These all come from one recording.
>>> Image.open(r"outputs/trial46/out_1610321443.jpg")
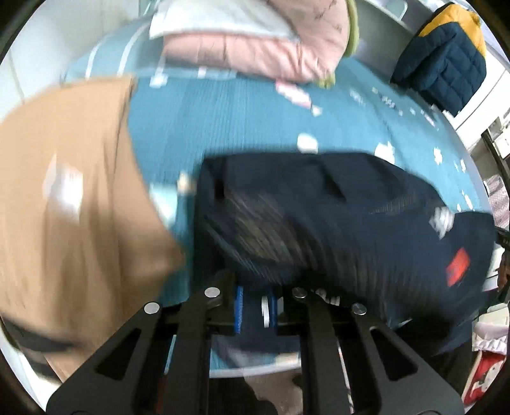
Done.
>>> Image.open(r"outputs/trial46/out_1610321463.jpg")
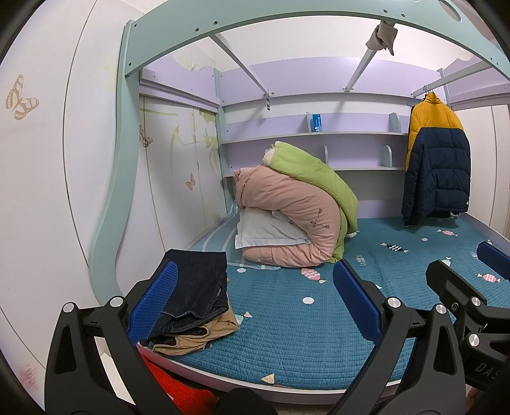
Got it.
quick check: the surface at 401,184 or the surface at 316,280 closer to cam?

The surface at 316,280 is nearer the lens.

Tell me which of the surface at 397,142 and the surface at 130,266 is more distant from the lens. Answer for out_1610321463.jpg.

My answer is the surface at 397,142.

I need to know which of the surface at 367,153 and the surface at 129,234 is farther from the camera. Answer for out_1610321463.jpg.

It would be the surface at 367,153.

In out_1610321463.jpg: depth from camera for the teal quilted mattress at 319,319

Maybe 53.1cm.

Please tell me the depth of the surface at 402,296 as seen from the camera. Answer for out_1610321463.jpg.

50.9cm, roughly.

